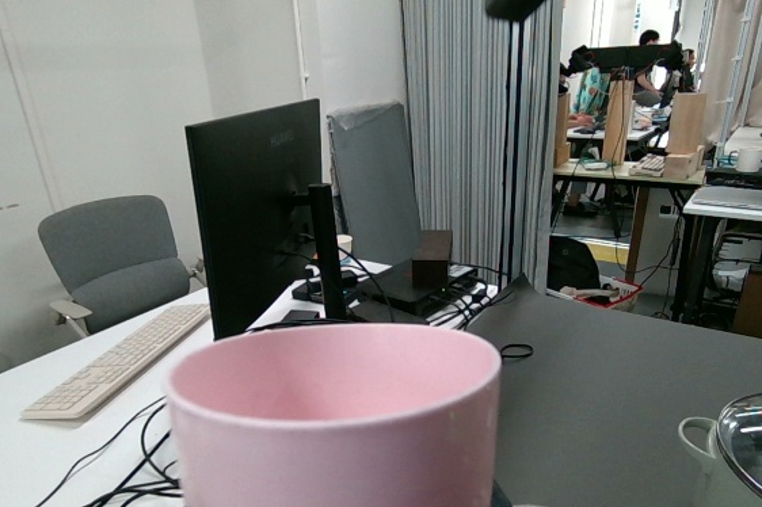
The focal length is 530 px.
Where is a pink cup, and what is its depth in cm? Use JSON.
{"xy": [336, 442], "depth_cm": 8.0}
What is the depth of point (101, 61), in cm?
209.4
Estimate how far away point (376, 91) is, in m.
2.423
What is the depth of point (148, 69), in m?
2.252
